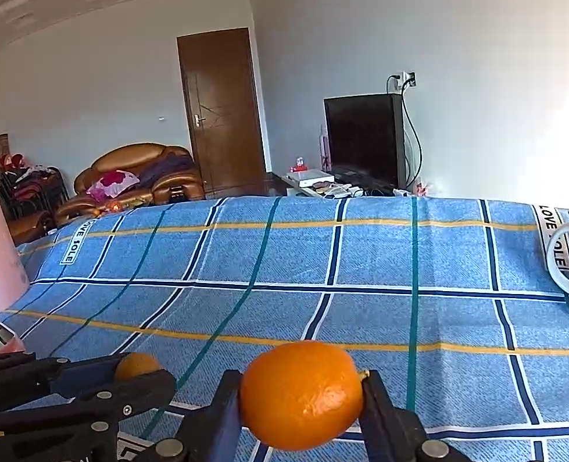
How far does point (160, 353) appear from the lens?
0.861 ft

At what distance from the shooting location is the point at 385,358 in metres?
0.23

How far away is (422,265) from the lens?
0.32 meters

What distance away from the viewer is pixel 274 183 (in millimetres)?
4434

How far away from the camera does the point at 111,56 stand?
3570 millimetres

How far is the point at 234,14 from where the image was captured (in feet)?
12.74

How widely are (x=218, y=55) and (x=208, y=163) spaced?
1398mm

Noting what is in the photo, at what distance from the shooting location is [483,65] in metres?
1.06

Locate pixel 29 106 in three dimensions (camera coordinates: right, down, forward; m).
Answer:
(-3.099, -1.674, 3.375)

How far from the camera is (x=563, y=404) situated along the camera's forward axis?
0.492 feet

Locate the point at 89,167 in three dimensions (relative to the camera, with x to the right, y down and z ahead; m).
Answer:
(-2.344, -0.850, 3.827)

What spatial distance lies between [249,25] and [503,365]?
4.71 m

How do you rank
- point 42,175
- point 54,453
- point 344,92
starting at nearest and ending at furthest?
1. point 54,453
2. point 344,92
3. point 42,175

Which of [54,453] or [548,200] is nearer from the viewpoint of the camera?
[54,453]

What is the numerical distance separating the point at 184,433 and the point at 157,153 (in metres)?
3.94

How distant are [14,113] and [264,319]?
4785 millimetres

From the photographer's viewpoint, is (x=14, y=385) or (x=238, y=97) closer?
(x=14, y=385)

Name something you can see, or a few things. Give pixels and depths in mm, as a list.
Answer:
- brown sofa (131,157): 3588 mm
- brown fruit (136,365): 165 mm
- orange mandarin (301,394): 92 mm
